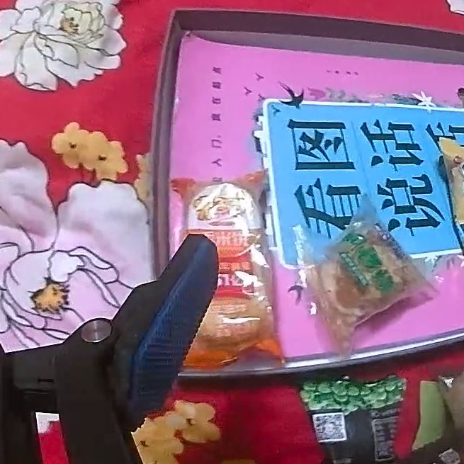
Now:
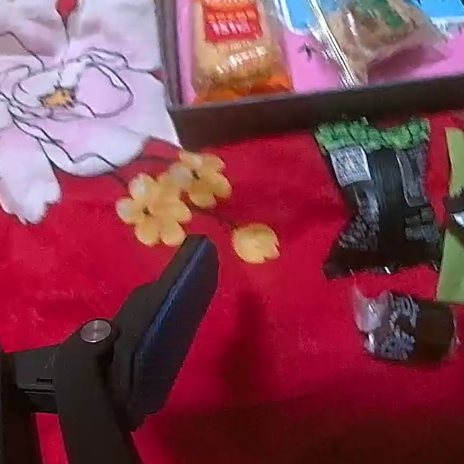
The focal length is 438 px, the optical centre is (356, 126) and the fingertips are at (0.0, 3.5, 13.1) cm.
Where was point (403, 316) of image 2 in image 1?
out of view
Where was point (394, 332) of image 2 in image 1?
out of view
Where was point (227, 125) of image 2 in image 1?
[220, 382]
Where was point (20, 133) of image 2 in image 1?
[15, 341]
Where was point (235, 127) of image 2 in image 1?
[227, 383]
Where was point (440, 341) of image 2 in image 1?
out of view
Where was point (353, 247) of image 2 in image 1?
out of view
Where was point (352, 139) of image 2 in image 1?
[333, 399]
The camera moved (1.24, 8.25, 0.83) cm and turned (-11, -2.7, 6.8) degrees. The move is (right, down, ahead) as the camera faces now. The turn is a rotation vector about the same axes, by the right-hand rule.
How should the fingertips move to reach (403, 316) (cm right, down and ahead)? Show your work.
Same point in image 1: out of view, so can't triangulate
Estimated depth ≈ 15.0 cm
Right of the camera ≈ 1.7 cm
Down from the camera ≈ 7.0 cm
From the fingertips = (right, down, depth) - fingertips = (1.7, 7.0, 15.0) - (0.0, 3.5, 13.1) = (1.7, 3.5, 1.9) cm
Between the fingers? no
